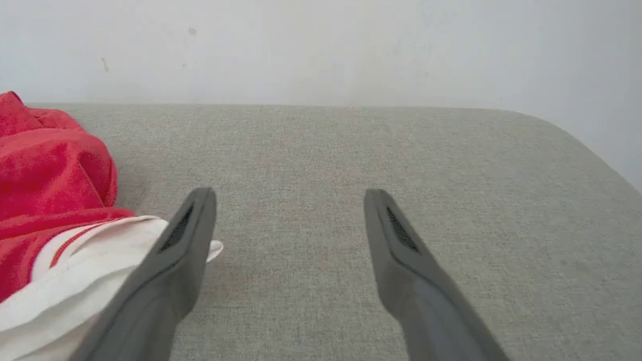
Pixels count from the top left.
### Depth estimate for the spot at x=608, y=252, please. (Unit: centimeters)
around 28.1 cm

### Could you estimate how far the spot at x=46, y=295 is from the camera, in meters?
around 0.160 m

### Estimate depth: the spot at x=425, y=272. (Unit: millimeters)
around 80 mm

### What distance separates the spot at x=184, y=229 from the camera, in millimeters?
around 92 mm

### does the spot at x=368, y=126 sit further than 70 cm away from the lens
no

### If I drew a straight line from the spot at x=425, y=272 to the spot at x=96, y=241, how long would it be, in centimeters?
around 15.7 cm

